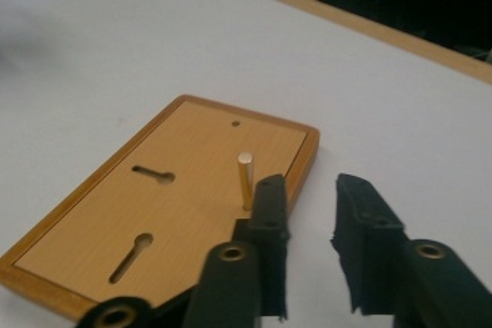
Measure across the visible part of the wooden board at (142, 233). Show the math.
True size ≈ 17.6 cm
Opposite edges: (57, 311), (273, 116)
Size in pixels = √((273 − 57)² + (311 − 116)²) = 291 px
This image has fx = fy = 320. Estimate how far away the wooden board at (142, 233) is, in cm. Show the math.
Distance = focal length × true size / size in pixels = 320 × 17.6 / 291 = 19.4 cm
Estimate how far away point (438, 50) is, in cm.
41.7
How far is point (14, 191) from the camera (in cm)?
21.1
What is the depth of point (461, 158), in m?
0.258
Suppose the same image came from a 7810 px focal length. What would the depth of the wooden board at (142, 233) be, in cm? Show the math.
Distance = focal length × true size / size in pixels = 7810 × 17.6 / 291 = 472.4 cm
